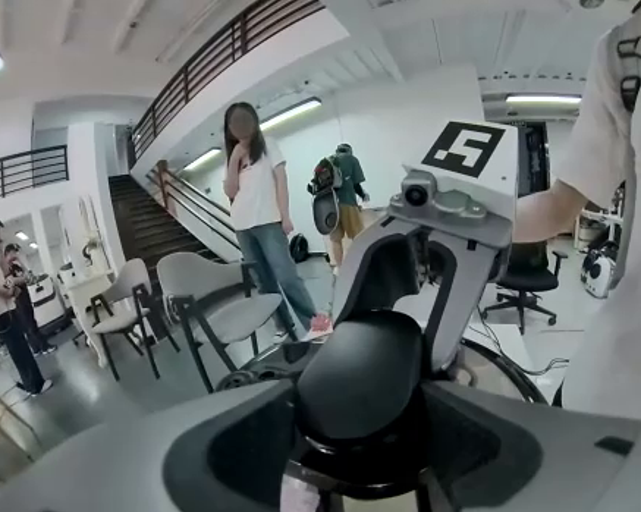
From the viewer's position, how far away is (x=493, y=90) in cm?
232.5

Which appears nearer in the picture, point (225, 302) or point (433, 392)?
point (433, 392)

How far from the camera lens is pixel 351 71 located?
94.86 inches

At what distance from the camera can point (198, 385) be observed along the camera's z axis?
1.178 m

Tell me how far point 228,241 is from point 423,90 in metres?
3.292

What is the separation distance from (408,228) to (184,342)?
7.138ft

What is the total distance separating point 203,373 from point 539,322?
2.430 m

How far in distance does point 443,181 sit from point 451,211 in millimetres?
25

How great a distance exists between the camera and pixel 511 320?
1.455 m

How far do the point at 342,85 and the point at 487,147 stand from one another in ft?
11.620

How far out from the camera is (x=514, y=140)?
0.388ft

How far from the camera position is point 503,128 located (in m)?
0.126

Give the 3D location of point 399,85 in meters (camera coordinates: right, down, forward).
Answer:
(0.958, -2.270, 2.442)

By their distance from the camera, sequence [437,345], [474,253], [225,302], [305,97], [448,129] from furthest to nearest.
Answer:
1. [305,97]
2. [225,302]
3. [448,129]
4. [474,253]
5. [437,345]

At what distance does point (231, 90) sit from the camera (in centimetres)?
233.1

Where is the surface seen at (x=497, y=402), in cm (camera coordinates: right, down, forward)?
(5.4, 4.6, 4.7)

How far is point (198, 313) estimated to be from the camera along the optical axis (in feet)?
2.533

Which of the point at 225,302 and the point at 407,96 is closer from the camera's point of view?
the point at 225,302

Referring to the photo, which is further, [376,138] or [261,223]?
[376,138]

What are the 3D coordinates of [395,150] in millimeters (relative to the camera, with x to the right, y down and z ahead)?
(957, -1427, 2719)

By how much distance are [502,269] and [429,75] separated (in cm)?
334.2

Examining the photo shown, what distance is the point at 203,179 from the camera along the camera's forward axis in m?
4.823

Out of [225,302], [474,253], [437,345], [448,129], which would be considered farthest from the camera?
[225,302]
